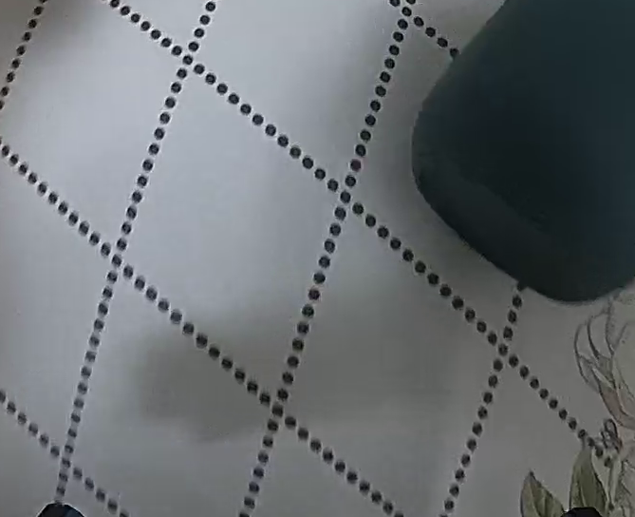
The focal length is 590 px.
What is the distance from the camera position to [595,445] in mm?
187

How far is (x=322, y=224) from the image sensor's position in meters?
0.19

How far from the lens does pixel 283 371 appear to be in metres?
0.18

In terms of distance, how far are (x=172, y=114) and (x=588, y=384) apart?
17.0 cm

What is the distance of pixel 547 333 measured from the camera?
0.19 metres

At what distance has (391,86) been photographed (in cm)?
19.1

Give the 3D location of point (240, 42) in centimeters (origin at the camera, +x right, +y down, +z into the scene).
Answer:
(-2.6, -7.4, 18.9)

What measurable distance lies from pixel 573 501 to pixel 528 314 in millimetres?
72

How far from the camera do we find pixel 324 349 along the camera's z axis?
0.18 metres

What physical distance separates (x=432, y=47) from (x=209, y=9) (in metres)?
0.08

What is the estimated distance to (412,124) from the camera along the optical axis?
0.19m

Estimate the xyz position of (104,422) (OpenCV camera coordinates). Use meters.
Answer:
(-0.071, 0.052, 0.178)

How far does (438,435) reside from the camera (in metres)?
0.18

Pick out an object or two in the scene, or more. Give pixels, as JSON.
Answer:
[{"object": "dark teal oblong case", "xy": [598, 90]}]
